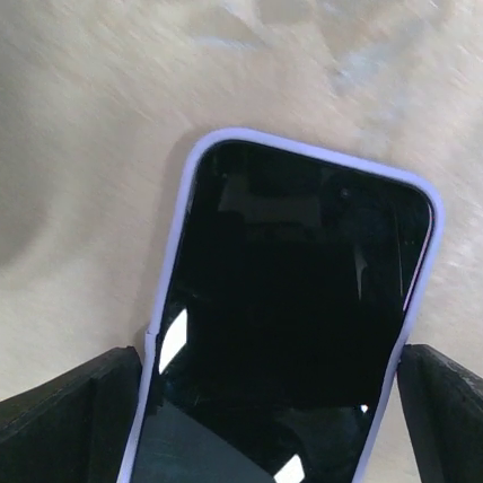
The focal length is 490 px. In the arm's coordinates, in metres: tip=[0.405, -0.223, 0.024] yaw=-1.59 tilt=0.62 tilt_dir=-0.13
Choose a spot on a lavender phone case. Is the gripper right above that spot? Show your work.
Lavender phone case: pixel (286, 339)
Spot straight below the gripper: (271, 351)
Error right in the image ≈ 0.005 m
Error up in the image ≈ 0.004 m
Image right, in the arm's axes = (cos(yaw), sin(yaw)) = (cos(-1.59), sin(-1.59)) = (-0.019, -1.000)
Image up, in the arm's axes = (-sin(yaw), cos(yaw)) = (1.000, -0.019)
Move = error right * image right + error up * image up = 0.005 * (-0.019, -1.000) + 0.004 * (1.000, -0.019) = (0.004, -0.005) m
New position = tip + move = (0.405, -0.223) + (0.004, -0.005) = (0.409, -0.228) m
Distance to move = sqrt(0.004^2 + (-0.005)^2) = 0.006 m
Lined up (within 0.02 m)? 0.006 < 0.02, so yes
